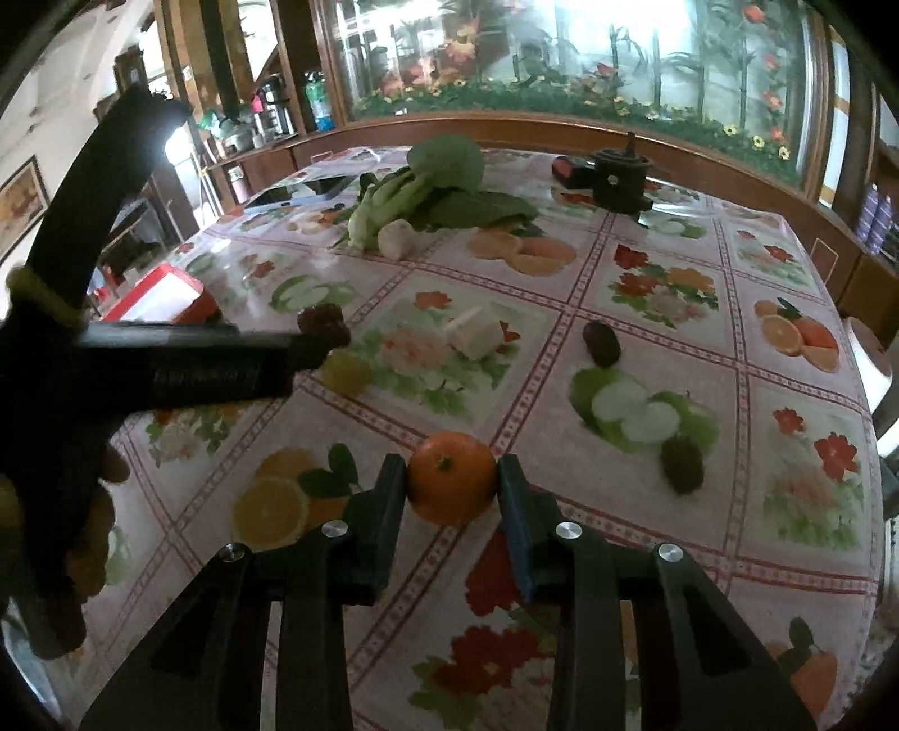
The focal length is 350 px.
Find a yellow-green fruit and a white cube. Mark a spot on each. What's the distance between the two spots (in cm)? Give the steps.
Yellow-green fruit: at (349, 371), depth ≈ 18.9 cm
White cube: at (475, 336), depth ≈ 17.5 cm
Gap across the image ≈ 7.2 cm
Depth gap = 18.9 - 17.5 = 1.4 cm
Straight-line distance = sqrt(gap across the image^2 + depth gap^2) = sqrt(7.2^2 + 1.4^2) = 7.3 cm
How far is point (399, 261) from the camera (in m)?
0.26
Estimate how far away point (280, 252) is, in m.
0.31
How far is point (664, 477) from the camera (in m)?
0.13
